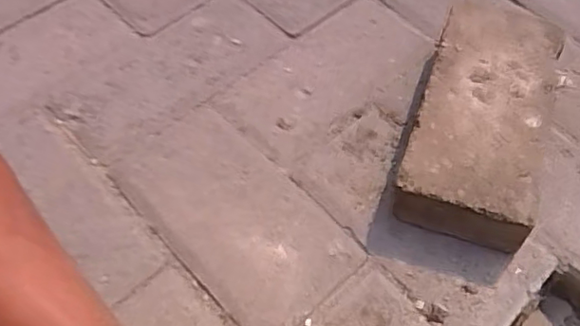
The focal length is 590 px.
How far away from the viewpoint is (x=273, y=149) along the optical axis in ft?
1.696

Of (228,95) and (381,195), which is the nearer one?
(381,195)

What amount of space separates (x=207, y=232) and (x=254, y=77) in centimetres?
15.9

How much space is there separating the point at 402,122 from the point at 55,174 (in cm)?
29.1

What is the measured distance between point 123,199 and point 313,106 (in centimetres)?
17.4

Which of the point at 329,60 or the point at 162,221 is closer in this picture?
the point at 162,221

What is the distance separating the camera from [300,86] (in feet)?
1.791

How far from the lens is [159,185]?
1.659 ft

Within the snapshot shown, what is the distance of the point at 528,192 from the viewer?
409mm

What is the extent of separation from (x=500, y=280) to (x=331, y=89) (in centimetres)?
22.4

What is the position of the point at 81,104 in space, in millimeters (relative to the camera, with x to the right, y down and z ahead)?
(-182, -54, 559)

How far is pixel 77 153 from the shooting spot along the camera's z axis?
530 millimetres

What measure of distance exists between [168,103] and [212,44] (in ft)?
0.258

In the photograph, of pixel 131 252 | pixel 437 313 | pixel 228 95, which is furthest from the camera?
pixel 228 95

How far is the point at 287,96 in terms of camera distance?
544mm

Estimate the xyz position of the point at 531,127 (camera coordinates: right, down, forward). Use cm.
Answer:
(18.8, -2.7, 43.6)

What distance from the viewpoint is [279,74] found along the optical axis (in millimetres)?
557

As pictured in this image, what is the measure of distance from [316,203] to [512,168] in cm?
15.8

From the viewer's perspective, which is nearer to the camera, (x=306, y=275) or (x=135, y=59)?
(x=306, y=275)

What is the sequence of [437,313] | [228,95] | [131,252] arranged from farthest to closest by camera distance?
[228,95]
[131,252]
[437,313]

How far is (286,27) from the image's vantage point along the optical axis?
58.7cm

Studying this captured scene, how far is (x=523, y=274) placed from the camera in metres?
0.441

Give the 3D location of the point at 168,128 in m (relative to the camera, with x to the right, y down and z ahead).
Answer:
(-0.103, -0.032, 0.537)
